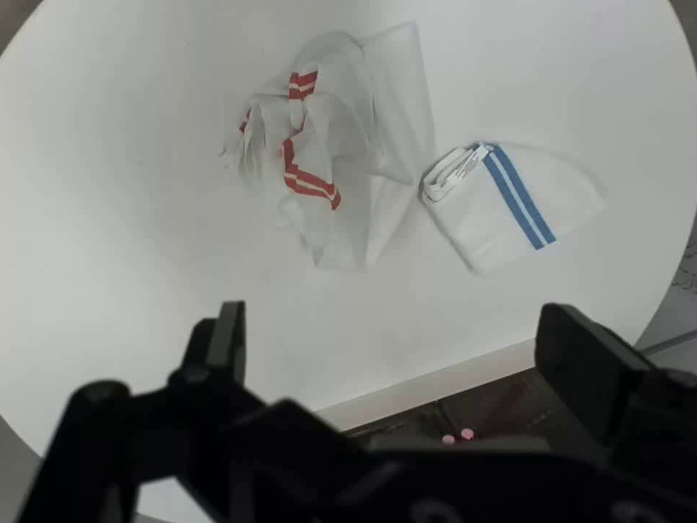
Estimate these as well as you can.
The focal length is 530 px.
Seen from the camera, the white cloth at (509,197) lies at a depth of 644 mm.
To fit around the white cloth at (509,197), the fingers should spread 162 mm.
